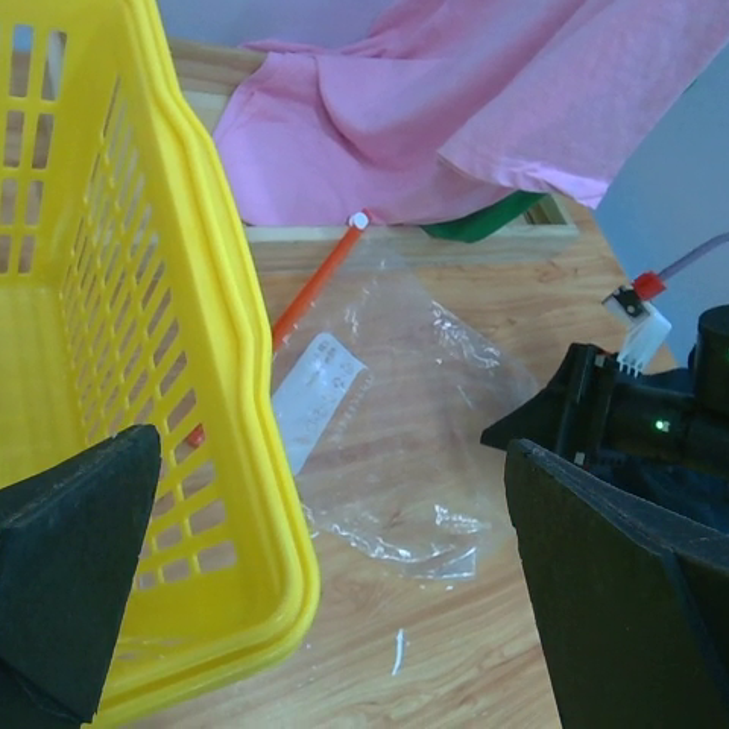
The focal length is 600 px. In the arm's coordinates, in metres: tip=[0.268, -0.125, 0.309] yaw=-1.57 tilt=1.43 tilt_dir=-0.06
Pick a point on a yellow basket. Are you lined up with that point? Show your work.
Yellow basket: at (46, 272)
Where the gripper would land if it went straight down: (249, 515)
Error right in the image ≈ -0.114 m
Error up in the image ≈ 0.216 m
Image right, in the arm's axes = (cos(yaw), sin(yaw)) = (cos(-1.57), sin(-1.57)) = (0.001, -1.000)
Image up, in the arm's axes = (-sin(yaw), cos(yaw)) = (1.000, 0.001)
Move = error right × image right + error up × image up = -0.114 × (0.001, -1.000) + 0.216 × (1.000, 0.001) = (0.216, 0.114) m
New position = tip + move = (0.268, -0.125) + (0.216, 0.114) = (0.484, -0.011) m
Distance to move = √(0.216² + 0.114²) = 0.244 m
Lined up (within 0.02 m)? 0.244 ≥ 0.02, so no
